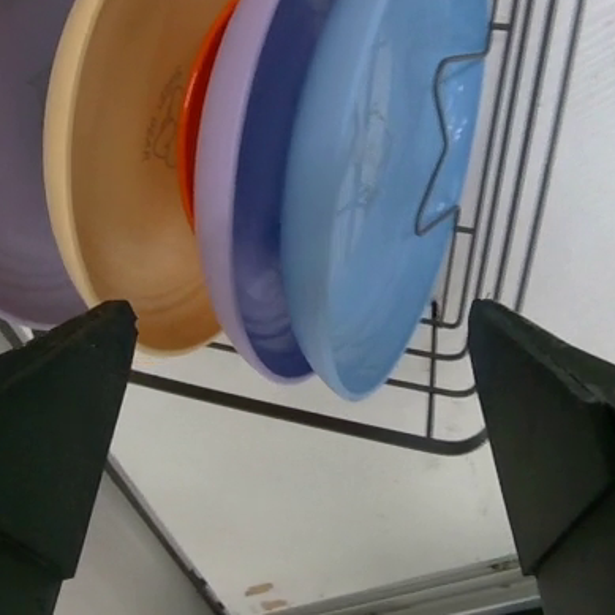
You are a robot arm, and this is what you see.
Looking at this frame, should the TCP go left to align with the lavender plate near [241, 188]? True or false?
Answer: True.
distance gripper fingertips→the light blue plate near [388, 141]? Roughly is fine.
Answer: Roughly 13cm.
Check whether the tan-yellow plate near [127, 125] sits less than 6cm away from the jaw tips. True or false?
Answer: False.
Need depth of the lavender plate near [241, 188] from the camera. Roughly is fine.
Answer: Roughly 18cm.
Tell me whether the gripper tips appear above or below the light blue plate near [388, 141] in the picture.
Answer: Below.
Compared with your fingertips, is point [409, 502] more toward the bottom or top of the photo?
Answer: Bottom.
